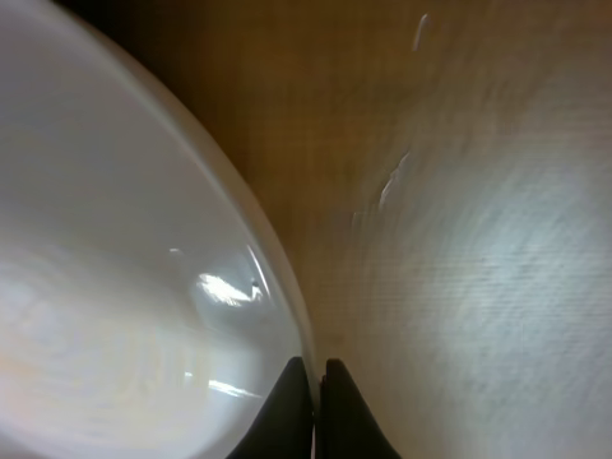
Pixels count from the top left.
Operator: Point (29,283): how much farther than point (73,36) (centimetres)? Tell me briefly.
Robot: Something like 2.7 cm.
Operator: I need to know which is nearer the camera, point (288,400) or point (83,101). Tell me briefly.
Robot: I'd say point (288,400).
Operator: Can you measure point (385,409) to point (29,283) (centimetres)? Tell me briefly.
Robot: Around 13.7 cm.
Operator: please estimate depth for point (385,409)
Measure in centimetres. Tell me briefly.
Robot: About 16.7 cm.
Operator: distance camera point (166,218)
Measure in centimetres. Tell me briefly.
Robot: Depth: 12.2 cm.
Operator: Work out how far point (31,157) is from the camera's viewpoint. Measure in centimetres. Tell me briefly.
Robot: It's about 11.8 cm away.
Operator: Please give distance of point (166,218) from point (83,101). Measure in centimetres. Tell me briefly.
Robot: Estimated: 3.8 cm.
